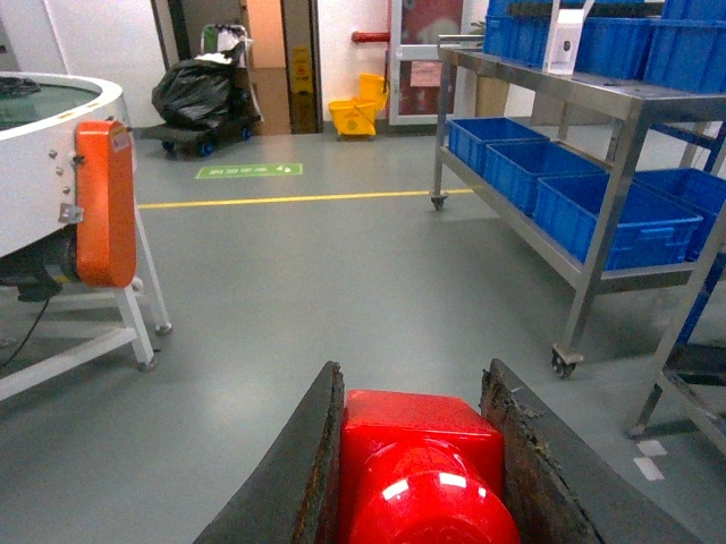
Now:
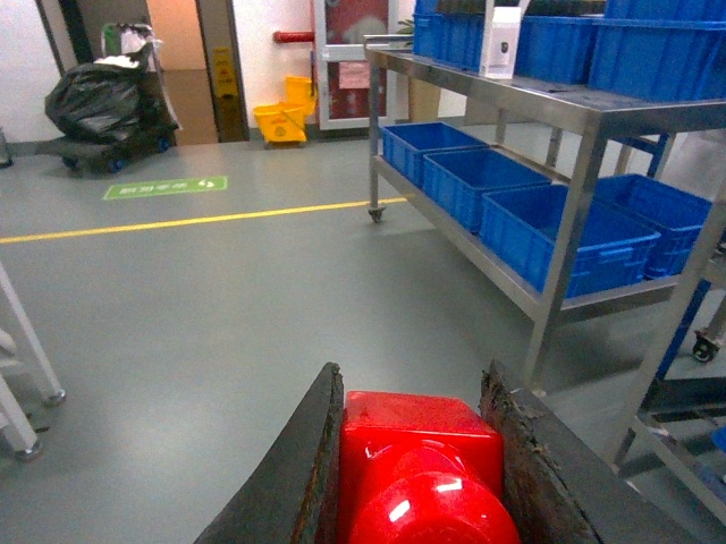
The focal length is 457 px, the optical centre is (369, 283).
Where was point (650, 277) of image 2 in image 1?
[691, 259]
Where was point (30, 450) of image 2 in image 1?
[148, 363]
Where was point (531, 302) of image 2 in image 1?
[575, 272]
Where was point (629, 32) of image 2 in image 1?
[682, 31]
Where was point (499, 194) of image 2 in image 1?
[554, 179]
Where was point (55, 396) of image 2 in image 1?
[164, 327]
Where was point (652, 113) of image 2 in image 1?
[692, 102]
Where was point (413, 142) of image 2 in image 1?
[477, 133]
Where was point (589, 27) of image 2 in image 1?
[646, 27]
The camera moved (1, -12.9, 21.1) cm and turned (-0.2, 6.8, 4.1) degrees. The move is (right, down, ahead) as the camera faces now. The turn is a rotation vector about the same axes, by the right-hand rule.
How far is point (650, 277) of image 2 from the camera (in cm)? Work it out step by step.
Match in image 1: (691, 259)
Lens distortion: small
Without the rotation = (691, 259) rotated by (0.2, -6.8, -4.1) degrees = (614, 240)
Shift in y = 240 − 277 = -37 px
Pixels from centre = 240 − 283 = -43 px
Depth = (focal length × move down − pixels from centre × move ahead) ÷ shift = (457 × (-12.9) − (-43) × 21.1) ÷ (-37) = (-5895.3 − (-907.3)) ÷ (-37) = -4988 ÷ (-37) = 134.8 cm
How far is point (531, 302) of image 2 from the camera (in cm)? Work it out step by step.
Match in image 1: (575, 272)
Lens distortion: small
Without the rotation = (575, 272) rotated by (0.2, -6.8, -4.1) degrees = (512, 259)
Shift in y = 259 − 302 = -43 px
Pixels from centre = 259 − 283 = -24 px
Depth = (focal length × move down − pixels from centre × move ahead) ÷ shift = (457 × (-12.9) − (-24) × 21.1) ÷ (-43) = (-5895.3 − (-506.4)) ÷ (-43) = -5388.9 ÷ (-43) = 125.3 cm
